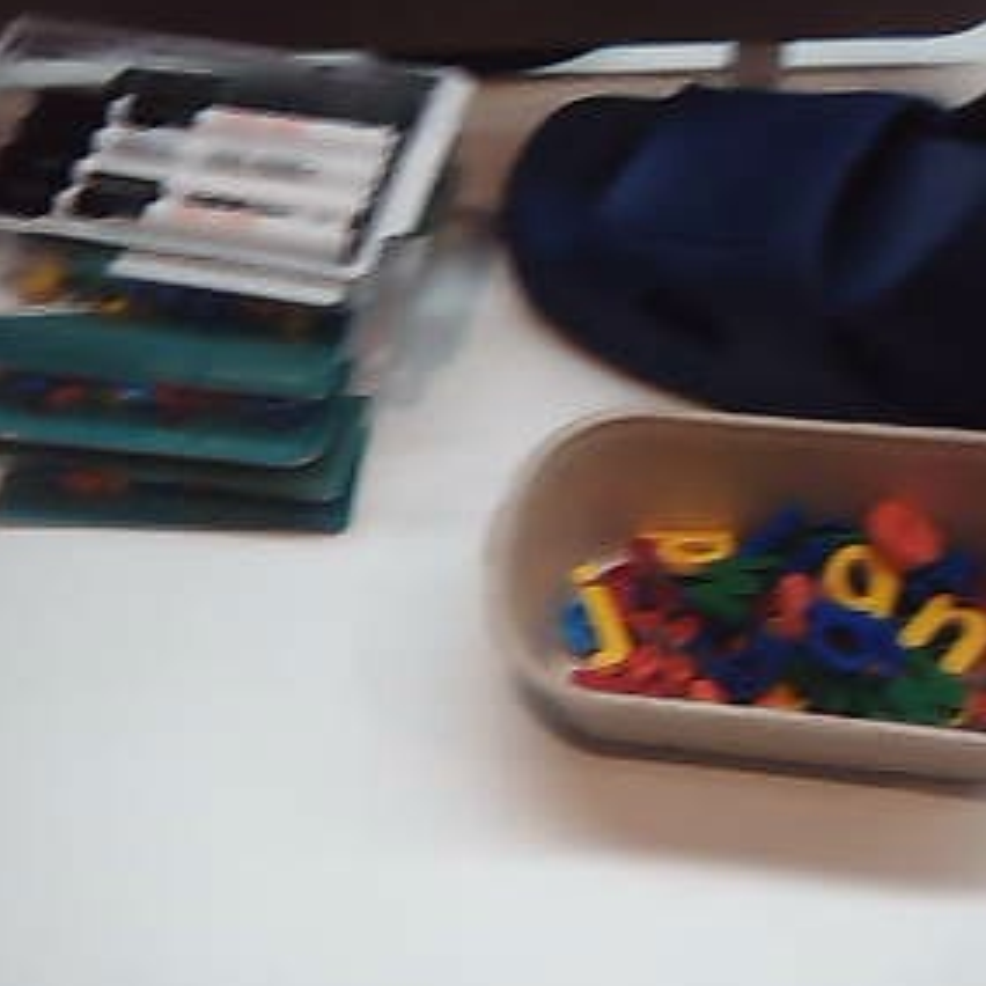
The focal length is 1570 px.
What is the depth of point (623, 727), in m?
0.47
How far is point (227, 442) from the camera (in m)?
0.54
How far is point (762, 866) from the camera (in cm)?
47.0
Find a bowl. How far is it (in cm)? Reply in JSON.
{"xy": [810, 716], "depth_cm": 43.7}
